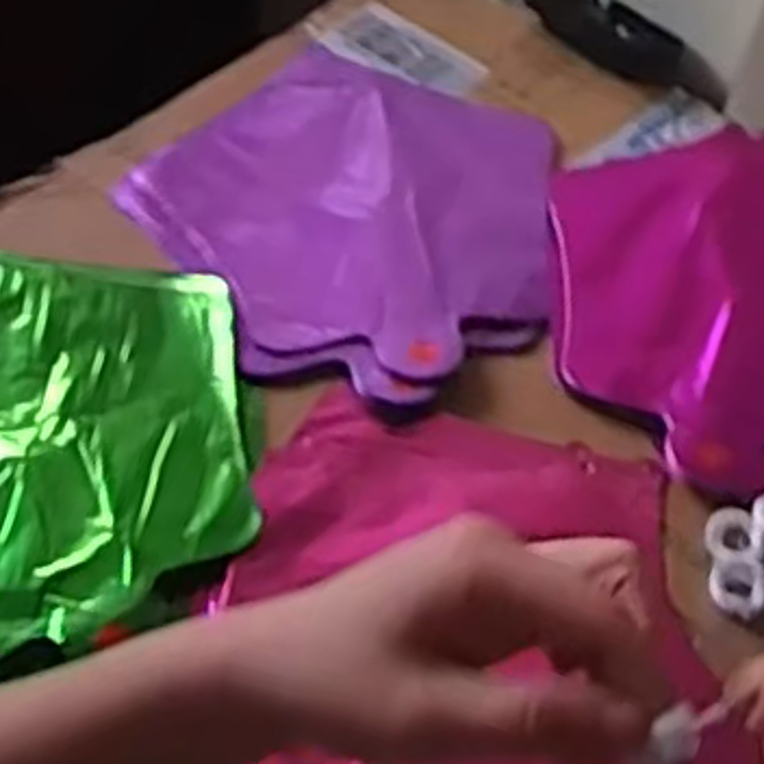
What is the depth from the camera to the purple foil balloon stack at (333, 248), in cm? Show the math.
Edge pixels: (115, 201), (548, 201)
Physical size across the view ≈ 24.3 cm
Size in pixels = 548 − 115 = 433 px
Focal length ≈ 1280 px
Distance from the camera = focal length × physical size / size in pixels = 1280 × 24.3 / 433 = 71.8 cm
